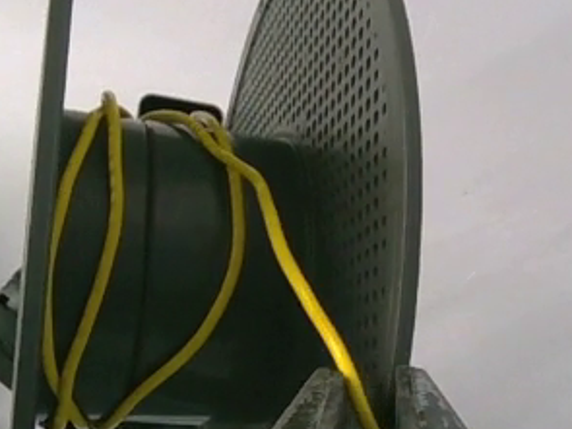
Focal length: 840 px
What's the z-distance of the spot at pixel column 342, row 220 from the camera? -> 0.183 m.
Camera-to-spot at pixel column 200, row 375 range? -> 0.205 m.
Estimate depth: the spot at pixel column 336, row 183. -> 0.189 m.
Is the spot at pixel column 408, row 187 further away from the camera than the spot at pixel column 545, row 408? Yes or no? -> No.
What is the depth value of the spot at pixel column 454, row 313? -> 0.738 m.
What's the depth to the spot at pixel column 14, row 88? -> 0.787 m.
